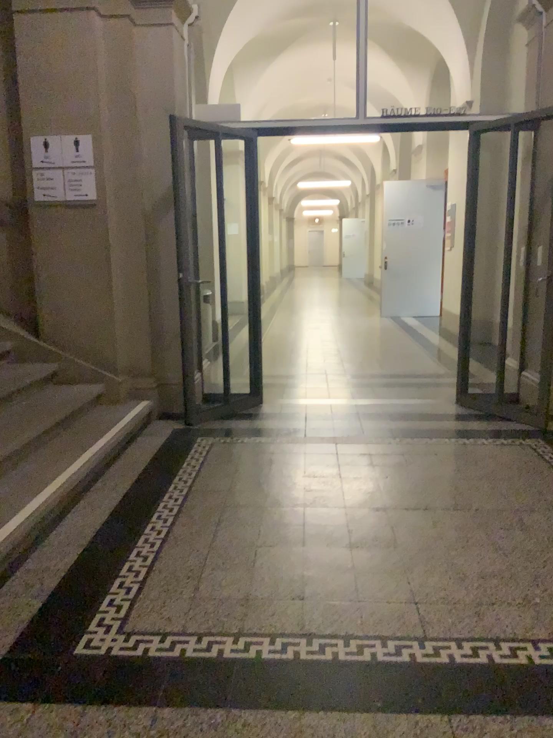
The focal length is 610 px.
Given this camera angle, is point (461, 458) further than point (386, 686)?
Yes

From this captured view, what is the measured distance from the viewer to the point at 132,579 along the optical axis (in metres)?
2.37

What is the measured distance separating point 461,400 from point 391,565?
2.61 meters

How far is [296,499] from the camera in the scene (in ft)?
10.2

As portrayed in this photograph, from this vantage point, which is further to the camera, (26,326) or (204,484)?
(26,326)

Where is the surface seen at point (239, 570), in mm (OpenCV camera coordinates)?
(-143, 828, 2426)

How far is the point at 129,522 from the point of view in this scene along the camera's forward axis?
2854 millimetres

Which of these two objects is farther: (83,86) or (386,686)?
(83,86)

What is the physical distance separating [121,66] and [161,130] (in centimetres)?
50

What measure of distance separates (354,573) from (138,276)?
2930mm

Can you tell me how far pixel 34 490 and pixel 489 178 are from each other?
3.65 meters

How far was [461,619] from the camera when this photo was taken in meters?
2.08

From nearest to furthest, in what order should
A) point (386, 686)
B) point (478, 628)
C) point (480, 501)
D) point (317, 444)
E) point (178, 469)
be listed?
point (386, 686), point (478, 628), point (480, 501), point (178, 469), point (317, 444)

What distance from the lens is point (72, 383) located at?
14.1 feet

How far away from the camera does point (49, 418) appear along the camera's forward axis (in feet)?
11.8

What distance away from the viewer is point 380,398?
499cm

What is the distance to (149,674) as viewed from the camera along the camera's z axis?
1.84 m

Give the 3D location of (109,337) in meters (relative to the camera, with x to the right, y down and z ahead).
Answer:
(-1.19, -0.17, 4.40)

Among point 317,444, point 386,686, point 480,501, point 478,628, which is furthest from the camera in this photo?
point 317,444

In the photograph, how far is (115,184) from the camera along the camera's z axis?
4312 millimetres

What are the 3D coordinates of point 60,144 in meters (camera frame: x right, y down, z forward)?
(-1.46, -1.47, 4.17)

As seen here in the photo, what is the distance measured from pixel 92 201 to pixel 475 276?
111 inches

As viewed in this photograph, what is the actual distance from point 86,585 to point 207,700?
0.79 meters
